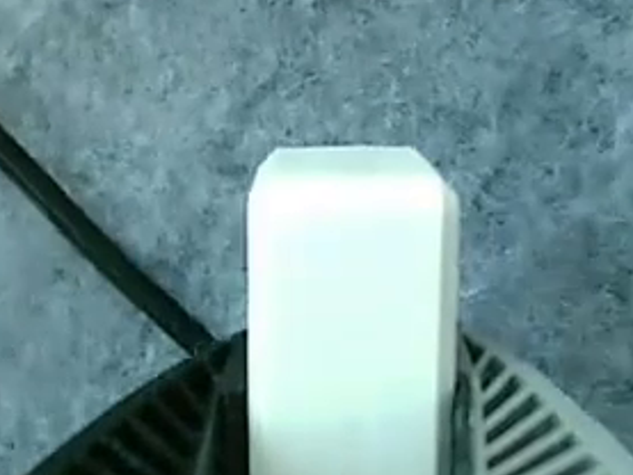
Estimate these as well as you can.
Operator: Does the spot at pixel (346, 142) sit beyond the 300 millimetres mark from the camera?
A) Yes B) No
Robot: B
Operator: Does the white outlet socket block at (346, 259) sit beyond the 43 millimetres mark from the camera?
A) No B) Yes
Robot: B
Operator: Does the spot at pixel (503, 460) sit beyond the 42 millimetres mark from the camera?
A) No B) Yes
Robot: B
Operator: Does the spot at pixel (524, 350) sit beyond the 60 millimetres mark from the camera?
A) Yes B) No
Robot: A
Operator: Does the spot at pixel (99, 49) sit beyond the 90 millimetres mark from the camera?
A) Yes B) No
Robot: A
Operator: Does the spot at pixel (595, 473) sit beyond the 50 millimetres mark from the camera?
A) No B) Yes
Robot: B
